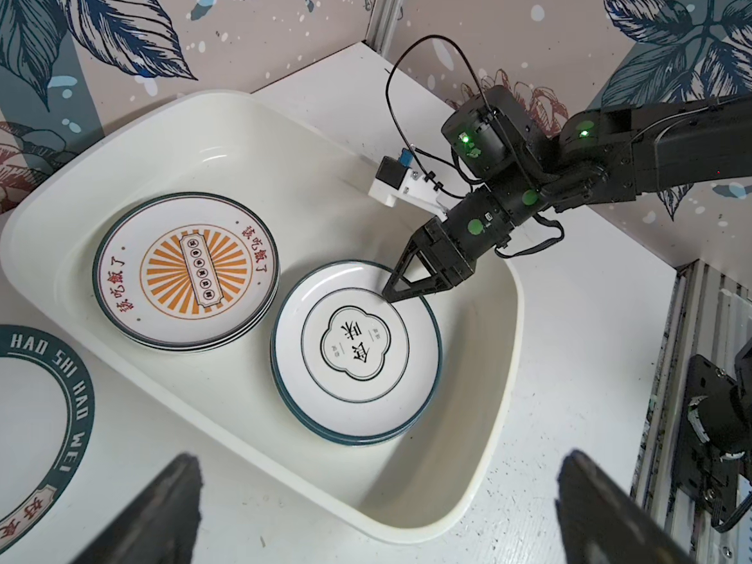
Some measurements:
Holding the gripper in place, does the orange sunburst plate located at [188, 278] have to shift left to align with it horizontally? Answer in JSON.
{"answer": false}
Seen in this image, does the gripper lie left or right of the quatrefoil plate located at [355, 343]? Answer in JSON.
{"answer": "right"}
